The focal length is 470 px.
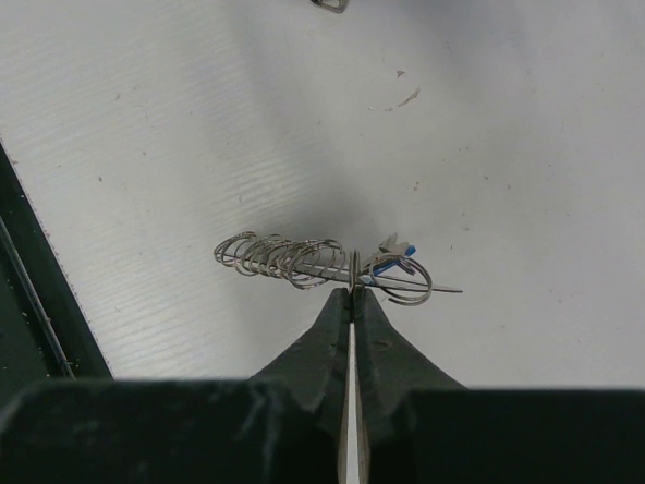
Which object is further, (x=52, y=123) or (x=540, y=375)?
(x=540, y=375)

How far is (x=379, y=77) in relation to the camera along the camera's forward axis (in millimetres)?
292

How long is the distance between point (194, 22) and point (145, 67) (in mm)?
39

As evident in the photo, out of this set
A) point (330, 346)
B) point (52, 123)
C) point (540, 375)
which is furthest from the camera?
point (540, 375)

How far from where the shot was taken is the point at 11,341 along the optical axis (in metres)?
0.285

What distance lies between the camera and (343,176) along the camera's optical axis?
11.49 inches

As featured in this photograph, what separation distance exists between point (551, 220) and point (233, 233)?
0.676ft

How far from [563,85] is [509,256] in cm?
11.9

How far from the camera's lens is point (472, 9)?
29.4cm

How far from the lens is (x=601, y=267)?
305 mm

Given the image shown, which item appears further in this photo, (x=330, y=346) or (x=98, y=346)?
(x=98, y=346)

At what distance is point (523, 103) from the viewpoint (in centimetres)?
29.8

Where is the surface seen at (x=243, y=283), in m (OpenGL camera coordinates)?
(-0.047, -0.025, -0.290)

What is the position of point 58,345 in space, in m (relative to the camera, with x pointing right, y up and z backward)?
(-0.155, -0.061, -0.288)

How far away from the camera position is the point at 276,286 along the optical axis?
29.1cm

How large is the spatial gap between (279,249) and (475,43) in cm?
18.1

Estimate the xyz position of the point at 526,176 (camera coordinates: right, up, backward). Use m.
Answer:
(0.134, 0.043, -0.299)

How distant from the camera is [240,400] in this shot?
0.034m

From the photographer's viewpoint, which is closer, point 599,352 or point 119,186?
point 119,186

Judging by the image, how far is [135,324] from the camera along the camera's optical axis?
0.287 m

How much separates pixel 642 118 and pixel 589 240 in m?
0.091

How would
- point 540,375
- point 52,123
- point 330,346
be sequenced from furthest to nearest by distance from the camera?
point 540,375
point 52,123
point 330,346

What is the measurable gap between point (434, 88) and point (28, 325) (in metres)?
0.283
